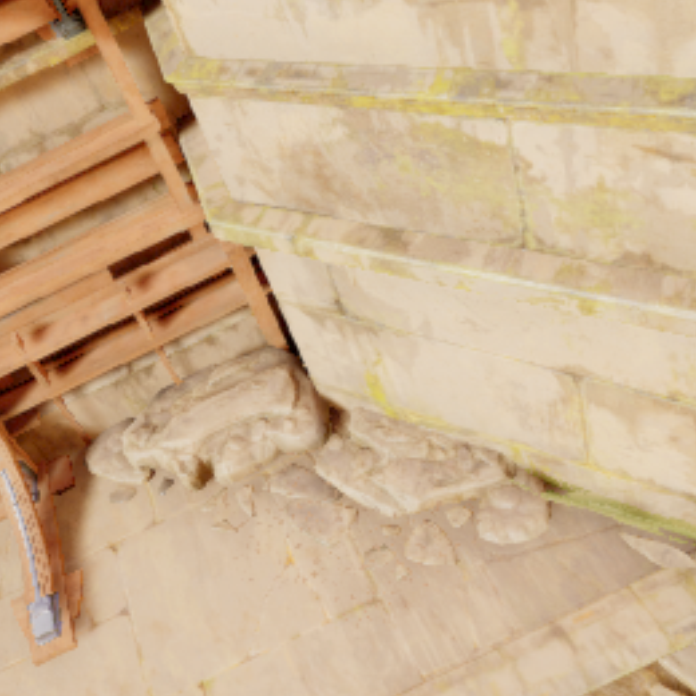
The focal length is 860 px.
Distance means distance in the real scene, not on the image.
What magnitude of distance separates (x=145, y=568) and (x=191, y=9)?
143 inches

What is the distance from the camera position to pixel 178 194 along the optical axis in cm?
542

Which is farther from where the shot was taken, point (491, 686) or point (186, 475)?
point (186, 475)

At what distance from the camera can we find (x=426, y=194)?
13.0 ft

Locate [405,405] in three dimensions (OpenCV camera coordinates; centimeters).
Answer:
(30, 30, 563)

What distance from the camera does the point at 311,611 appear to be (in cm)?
538

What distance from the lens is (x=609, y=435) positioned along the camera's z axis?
4891 mm

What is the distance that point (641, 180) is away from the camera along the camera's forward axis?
3412 mm

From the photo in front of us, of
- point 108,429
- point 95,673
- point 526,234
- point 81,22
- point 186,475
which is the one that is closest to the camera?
point 526,234

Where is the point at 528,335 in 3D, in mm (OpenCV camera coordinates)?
(824, -105, 4496)

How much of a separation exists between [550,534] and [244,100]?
3007mm

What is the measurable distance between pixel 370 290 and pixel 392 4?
1829mm

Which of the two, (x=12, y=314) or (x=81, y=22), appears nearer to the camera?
(x=81, y=22)

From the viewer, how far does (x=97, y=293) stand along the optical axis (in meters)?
5.64

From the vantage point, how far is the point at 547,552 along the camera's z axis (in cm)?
535

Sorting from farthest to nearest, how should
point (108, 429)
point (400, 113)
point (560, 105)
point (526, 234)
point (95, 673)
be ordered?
point (108, 429), point (95, 673), point (526, 234), point (400, 113), point (560, 105)

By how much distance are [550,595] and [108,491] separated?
286 cm

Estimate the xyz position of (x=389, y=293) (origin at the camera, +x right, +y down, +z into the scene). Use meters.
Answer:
(0.19, -0.32, 4.72)

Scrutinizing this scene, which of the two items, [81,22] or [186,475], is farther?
[186,475]

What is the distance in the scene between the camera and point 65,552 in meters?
5.91

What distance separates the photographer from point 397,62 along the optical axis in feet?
11.4

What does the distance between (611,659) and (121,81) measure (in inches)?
154

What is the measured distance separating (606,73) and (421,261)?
1245 mm
